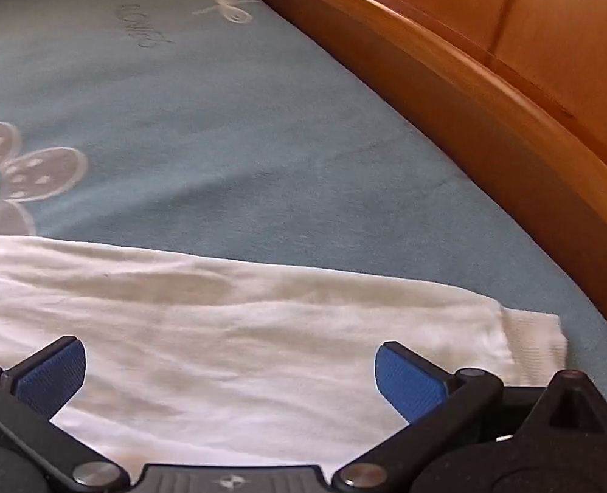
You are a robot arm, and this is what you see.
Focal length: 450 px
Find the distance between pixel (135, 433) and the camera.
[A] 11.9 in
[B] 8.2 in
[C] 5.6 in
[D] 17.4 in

C

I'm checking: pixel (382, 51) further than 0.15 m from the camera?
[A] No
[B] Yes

B

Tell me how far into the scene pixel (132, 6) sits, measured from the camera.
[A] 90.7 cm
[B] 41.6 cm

B

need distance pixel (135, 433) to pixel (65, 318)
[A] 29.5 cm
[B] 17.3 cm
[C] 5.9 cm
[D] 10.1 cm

C

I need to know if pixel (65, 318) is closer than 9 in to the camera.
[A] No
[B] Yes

B

